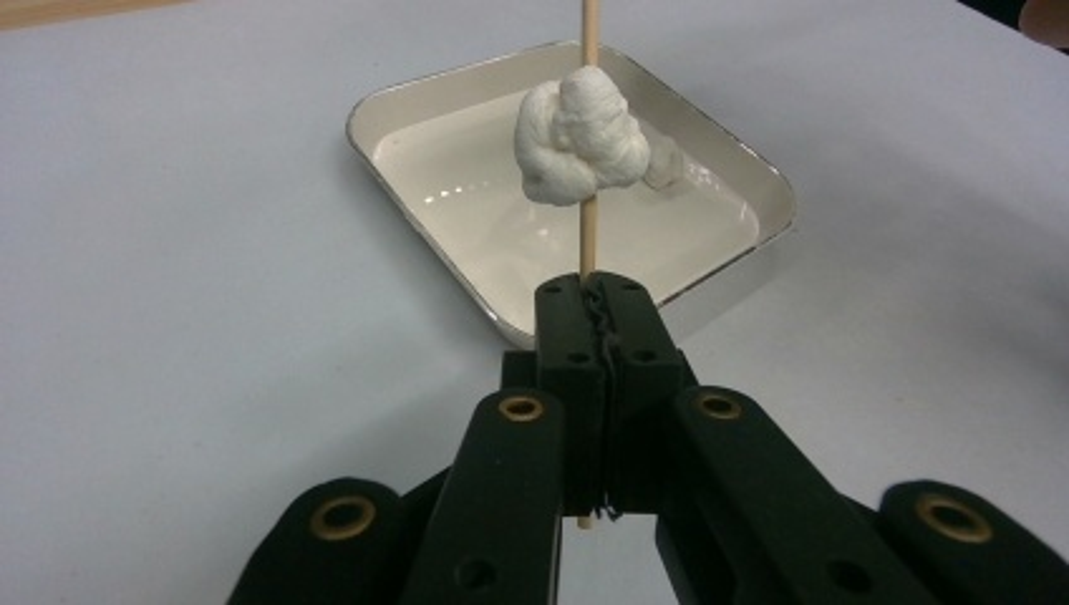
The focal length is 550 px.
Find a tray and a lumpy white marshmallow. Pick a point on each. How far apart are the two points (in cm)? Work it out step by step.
Tray: at (429, 132), depth ≈ 25.0 cm
Lumpy white marshmallow: at (581, 144), depth ≈ 11.2 cm
Difference across the image ≈ 7.3 cm
Depth difference = 25.0 - 11.2 = 13.8 cm
Distance = √(difference across the image² + depth difference²) = √(7.3² + 13.8²) = 15.6 cm
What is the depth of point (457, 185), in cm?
23.2
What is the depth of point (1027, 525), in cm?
17.6
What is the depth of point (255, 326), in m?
0.18
